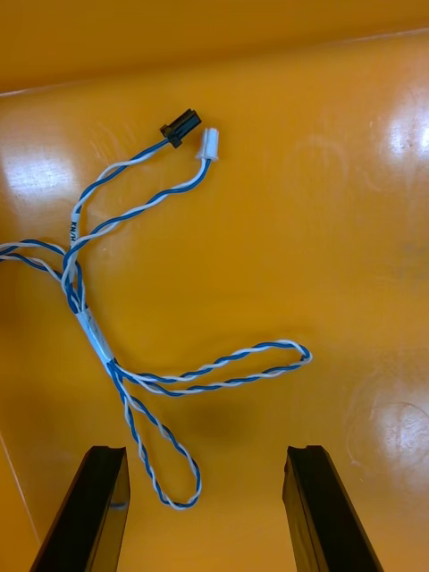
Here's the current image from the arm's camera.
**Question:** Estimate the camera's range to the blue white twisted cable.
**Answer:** 11.5 cm

